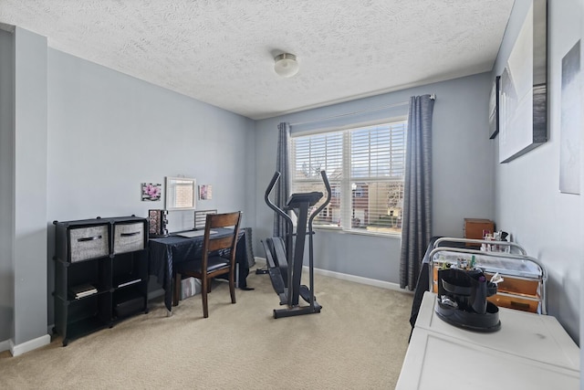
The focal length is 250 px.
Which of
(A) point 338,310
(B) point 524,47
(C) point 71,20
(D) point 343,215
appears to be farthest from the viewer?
(D) point 343,215

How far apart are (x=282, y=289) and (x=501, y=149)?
2420 millimetres

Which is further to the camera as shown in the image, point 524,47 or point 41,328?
point 41,328

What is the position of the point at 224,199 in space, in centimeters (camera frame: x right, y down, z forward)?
(-106, 7, 396)

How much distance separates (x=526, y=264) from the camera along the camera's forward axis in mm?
1363

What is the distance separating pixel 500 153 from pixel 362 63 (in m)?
1.48

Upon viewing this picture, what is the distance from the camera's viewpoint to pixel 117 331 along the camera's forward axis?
2.24 m

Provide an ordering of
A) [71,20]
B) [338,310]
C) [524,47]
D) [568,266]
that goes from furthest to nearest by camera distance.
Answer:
[338,310], [71,20], [524,47], [568,266]

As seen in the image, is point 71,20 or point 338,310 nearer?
point 71,20

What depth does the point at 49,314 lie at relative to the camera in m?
2.24

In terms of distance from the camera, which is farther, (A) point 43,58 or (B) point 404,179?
(B) point 404,179

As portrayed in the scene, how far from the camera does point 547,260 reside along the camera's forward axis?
120cm

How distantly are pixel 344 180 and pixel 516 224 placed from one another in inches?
81.2

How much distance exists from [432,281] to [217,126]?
342cm

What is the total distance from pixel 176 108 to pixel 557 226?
3633 mm

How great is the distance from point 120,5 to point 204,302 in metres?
2.49

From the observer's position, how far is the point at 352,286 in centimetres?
328

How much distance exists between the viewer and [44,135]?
209cm

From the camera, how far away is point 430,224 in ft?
9.39

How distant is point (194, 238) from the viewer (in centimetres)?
282

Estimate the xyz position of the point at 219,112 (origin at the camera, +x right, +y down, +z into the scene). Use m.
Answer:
(-1.11, -1.25, 3.87)

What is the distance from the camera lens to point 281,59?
2379mm

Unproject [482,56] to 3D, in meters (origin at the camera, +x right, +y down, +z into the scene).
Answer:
(1.80, -1.31, 2.39)
